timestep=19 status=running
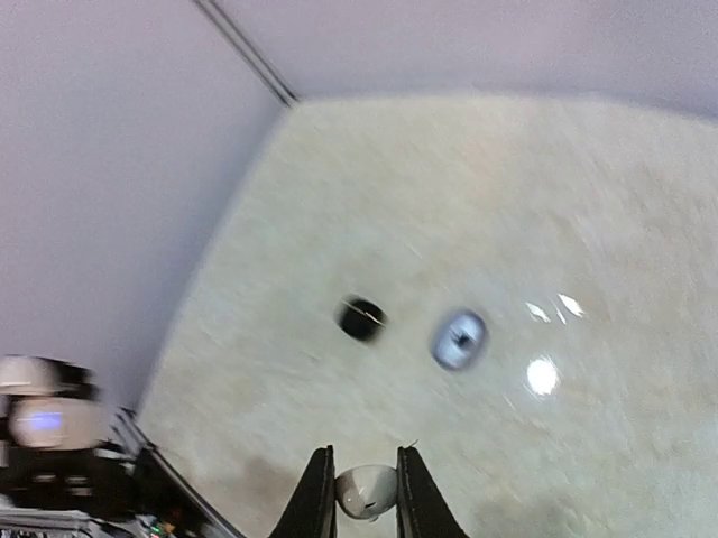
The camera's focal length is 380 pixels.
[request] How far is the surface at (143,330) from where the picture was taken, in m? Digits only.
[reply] 0.622
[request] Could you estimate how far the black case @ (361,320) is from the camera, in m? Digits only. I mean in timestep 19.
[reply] 0.436
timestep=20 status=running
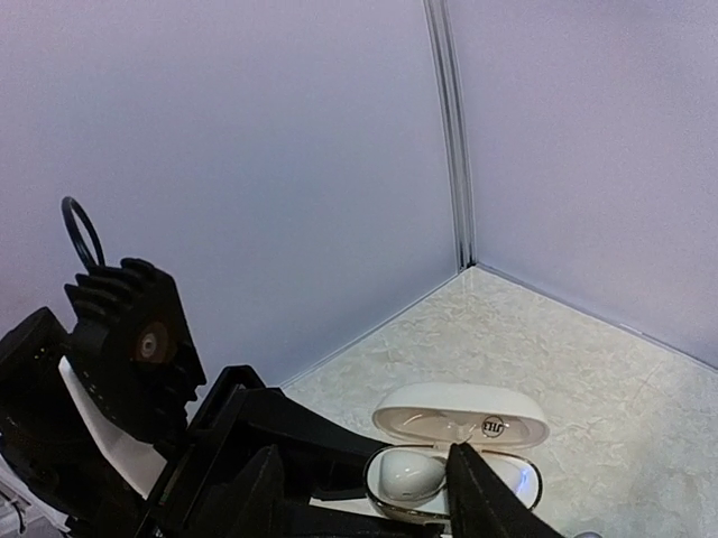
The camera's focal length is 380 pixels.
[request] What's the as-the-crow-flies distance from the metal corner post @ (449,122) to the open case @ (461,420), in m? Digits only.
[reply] 0.675
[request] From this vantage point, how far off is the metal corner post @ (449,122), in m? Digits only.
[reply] 0.679
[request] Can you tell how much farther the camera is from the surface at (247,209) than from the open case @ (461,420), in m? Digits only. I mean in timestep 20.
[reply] 0.424
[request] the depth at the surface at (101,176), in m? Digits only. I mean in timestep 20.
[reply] 0.391
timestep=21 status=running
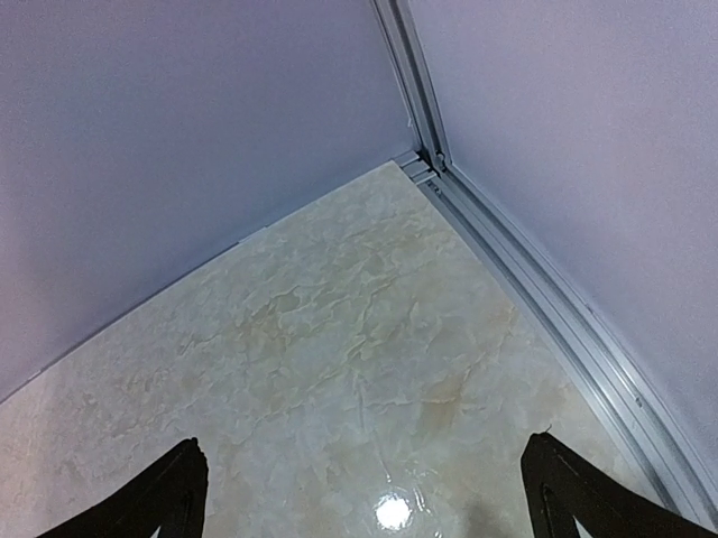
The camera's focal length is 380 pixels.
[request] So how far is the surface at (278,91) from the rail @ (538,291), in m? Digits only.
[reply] 0.340
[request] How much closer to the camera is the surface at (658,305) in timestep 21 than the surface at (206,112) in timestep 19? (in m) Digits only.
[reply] 0.438
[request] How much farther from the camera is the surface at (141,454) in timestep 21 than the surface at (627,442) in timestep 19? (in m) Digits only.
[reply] 0.062
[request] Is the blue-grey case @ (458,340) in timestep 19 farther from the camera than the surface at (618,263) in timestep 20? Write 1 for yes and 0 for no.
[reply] 0
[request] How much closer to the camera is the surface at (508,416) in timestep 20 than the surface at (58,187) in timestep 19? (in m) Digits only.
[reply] 0.359
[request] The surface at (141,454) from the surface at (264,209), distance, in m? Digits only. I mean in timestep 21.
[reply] 0.337
